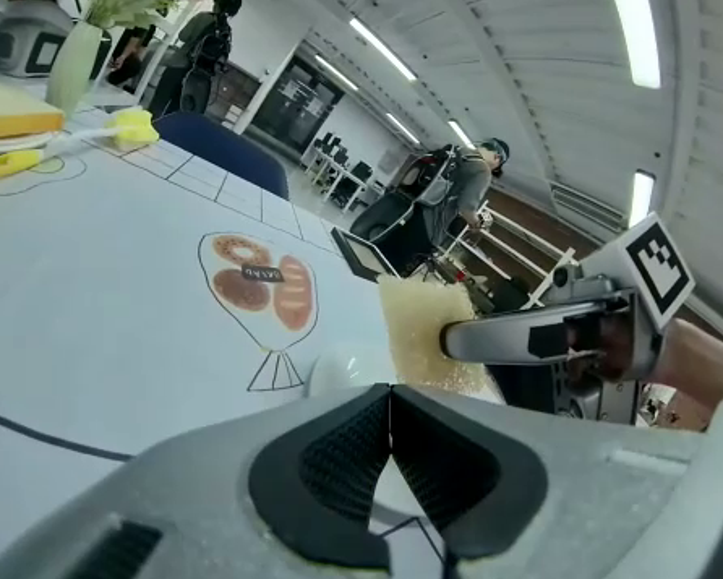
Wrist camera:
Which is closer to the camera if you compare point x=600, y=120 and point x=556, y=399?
point x=556, y=399
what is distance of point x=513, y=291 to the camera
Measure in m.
about 3.15 metres
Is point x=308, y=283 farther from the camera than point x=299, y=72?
no
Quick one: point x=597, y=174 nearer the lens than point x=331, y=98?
yes
